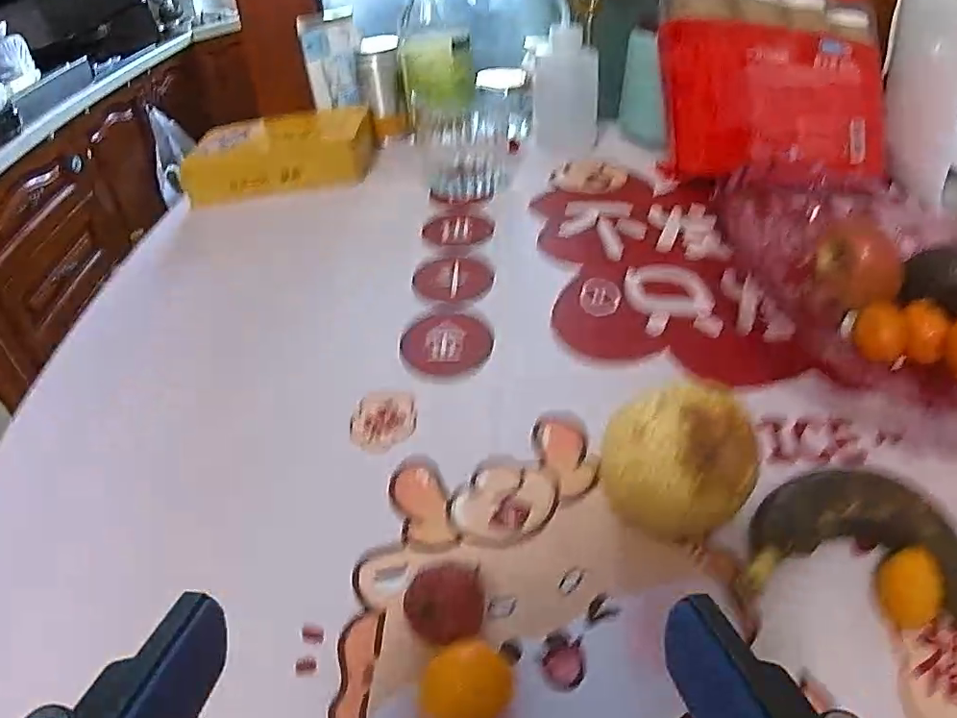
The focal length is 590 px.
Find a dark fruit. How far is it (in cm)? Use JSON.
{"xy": [444, 598], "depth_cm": 21.3}
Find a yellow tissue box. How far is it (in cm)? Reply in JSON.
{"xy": [316, 147], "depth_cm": 48.5}
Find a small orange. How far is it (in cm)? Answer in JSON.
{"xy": [882, 325], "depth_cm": 27.9}
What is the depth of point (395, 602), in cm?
24.2
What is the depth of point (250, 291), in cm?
40.6
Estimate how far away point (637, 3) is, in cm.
44.5
